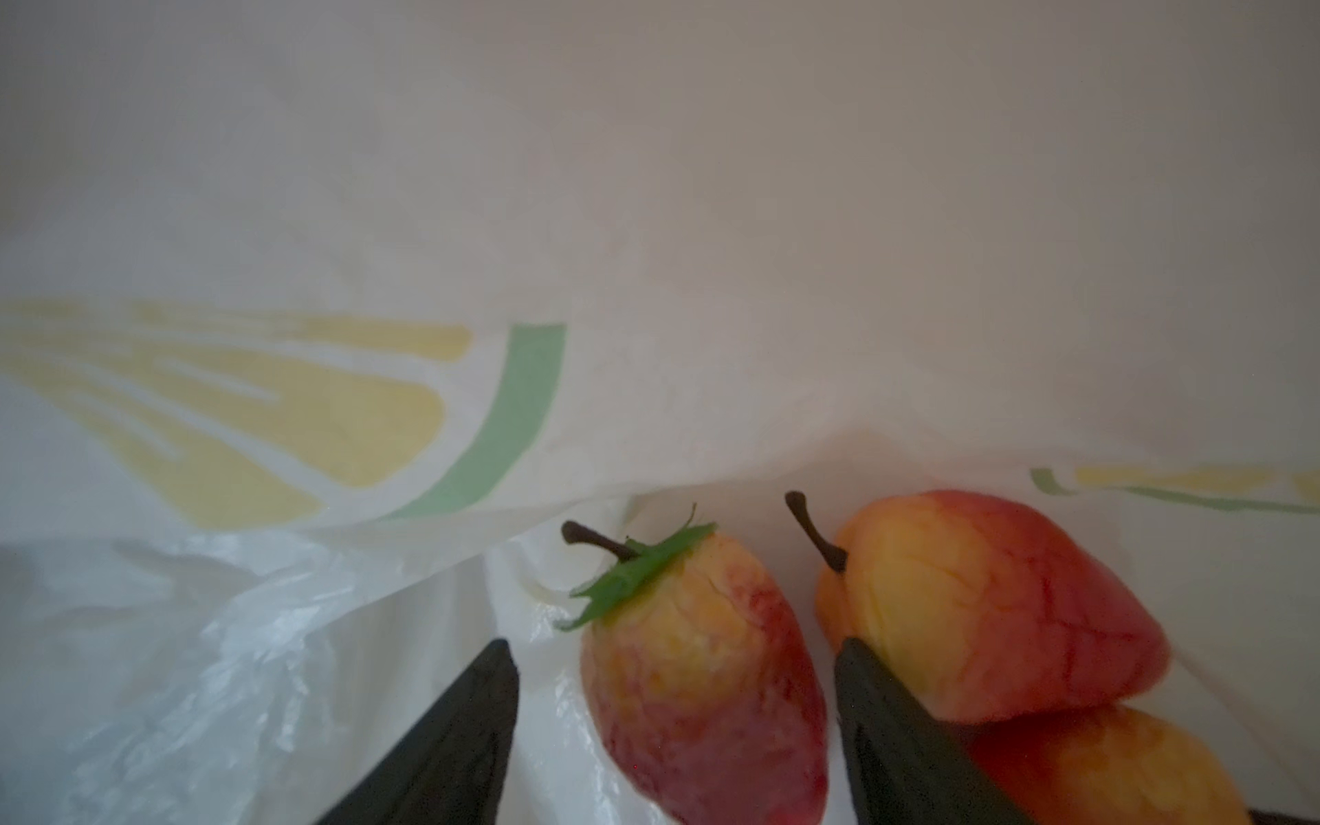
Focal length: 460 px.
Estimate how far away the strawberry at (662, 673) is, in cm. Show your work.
Physical span ~ 5.0 cm
Edge pixels: (581, 673), (814, 673)
Span in the image = 814 - 581 = 233 px
Distance = focal length * physical span / span in the image = 460 * 5.0 / 233 = 9.9 cm
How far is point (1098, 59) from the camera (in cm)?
18.9
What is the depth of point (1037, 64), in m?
0.191
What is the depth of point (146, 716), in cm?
14.5
